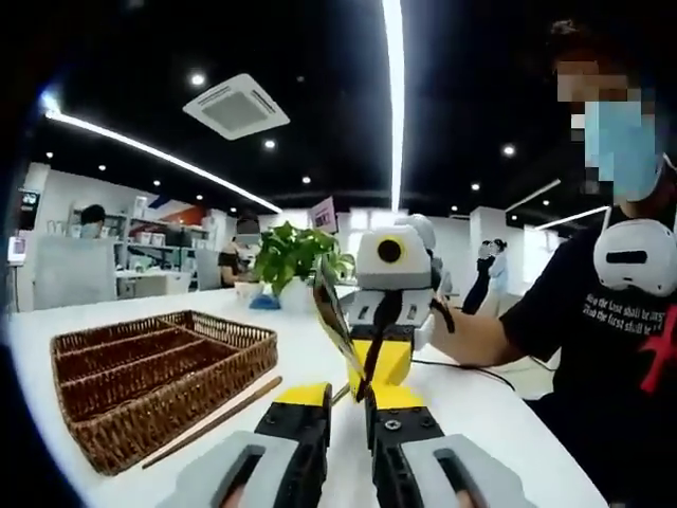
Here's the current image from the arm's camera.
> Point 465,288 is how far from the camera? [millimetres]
4275 millimetres
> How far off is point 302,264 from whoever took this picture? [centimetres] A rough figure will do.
73 centimetres
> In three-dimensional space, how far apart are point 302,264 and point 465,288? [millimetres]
4418 millimetres
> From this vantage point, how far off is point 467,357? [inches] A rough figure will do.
13 inches
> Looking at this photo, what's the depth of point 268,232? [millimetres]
736 millimetres
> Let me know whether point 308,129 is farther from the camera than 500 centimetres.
No
